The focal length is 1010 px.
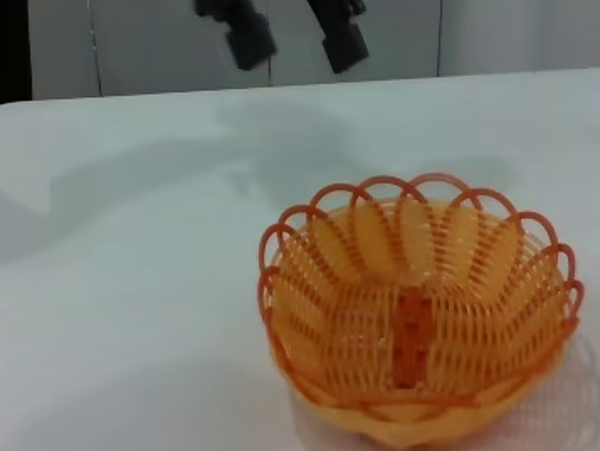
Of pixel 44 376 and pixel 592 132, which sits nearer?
pixel 44 376

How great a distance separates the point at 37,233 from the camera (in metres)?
0.581

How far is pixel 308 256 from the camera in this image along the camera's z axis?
479 mm

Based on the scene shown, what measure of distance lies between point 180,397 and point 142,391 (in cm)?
1.8

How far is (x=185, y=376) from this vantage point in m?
0.465

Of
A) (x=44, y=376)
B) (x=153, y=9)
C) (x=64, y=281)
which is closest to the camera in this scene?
(x=44, y=376)

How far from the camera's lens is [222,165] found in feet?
2.179

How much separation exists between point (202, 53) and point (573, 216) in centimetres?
142.5

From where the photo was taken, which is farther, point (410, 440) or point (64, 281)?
point (64, 281)

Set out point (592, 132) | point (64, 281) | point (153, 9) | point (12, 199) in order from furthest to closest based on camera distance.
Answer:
point (153, 9), point (592, 132), point (12, 199), point (64, 281)

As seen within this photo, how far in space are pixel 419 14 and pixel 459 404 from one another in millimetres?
1608

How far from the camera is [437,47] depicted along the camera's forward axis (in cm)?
192.7

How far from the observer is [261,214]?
0.605 meters

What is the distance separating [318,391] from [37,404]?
135 millimetres

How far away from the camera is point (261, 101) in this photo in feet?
2.503

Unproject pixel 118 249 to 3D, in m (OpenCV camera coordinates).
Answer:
(-0.101, 0.014, 0.565)

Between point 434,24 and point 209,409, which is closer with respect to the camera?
point 209,409

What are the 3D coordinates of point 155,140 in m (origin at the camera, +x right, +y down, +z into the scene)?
(-0.100, -0.059, 0.699)

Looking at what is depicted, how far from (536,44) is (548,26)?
5.5 cm

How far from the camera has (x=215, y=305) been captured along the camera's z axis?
0.518 meters

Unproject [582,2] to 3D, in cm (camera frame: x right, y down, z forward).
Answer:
(35.1, -27.8, 127.9)

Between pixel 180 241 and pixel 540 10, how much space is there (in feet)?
3.221

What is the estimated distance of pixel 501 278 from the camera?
18.80 inches
